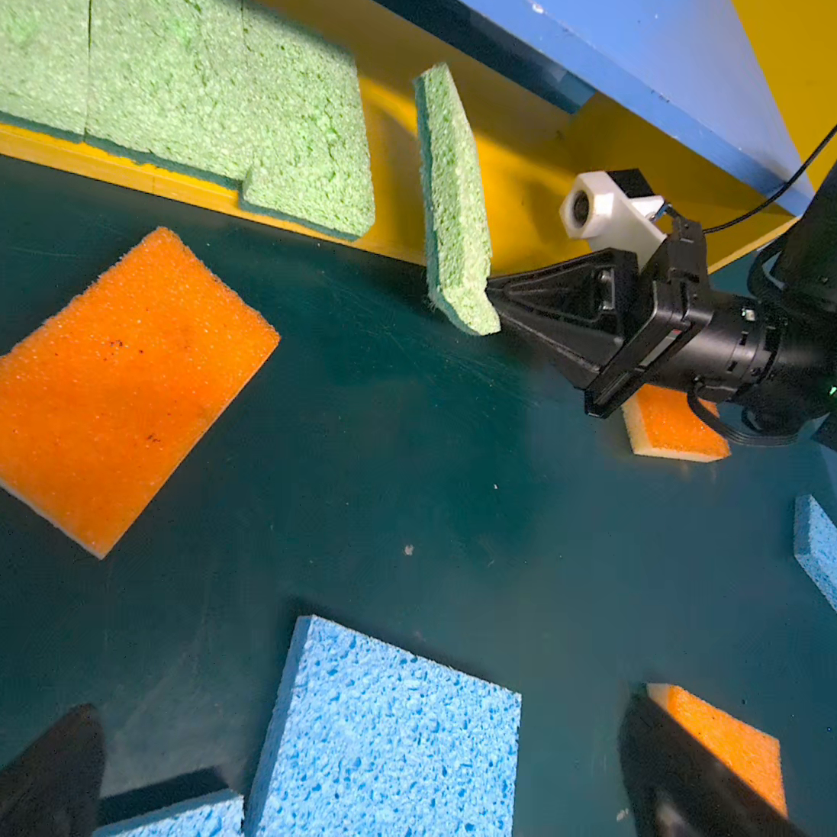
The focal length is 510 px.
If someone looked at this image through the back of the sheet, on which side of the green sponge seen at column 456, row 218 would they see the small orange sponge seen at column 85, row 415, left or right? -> Right.
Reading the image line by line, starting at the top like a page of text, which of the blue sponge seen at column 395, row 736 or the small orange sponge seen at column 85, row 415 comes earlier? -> The small orange sponge.
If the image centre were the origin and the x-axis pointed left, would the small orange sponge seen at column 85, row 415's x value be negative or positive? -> Positive.
